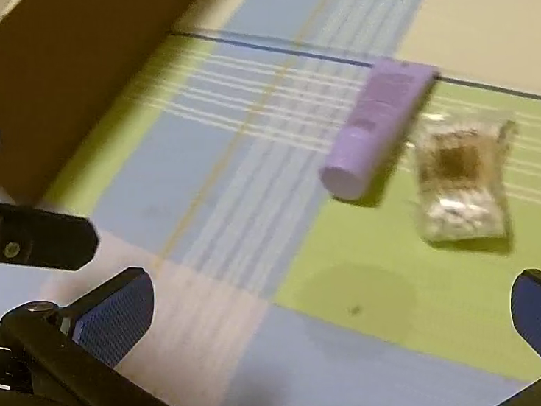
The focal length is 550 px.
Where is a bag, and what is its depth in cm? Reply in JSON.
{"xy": [461, 173], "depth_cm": 27.9}
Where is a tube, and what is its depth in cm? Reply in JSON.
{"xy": [377, 127], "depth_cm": 31.1}
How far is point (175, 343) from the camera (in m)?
0.272
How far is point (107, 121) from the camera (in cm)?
38.9
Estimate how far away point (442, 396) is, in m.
0.233
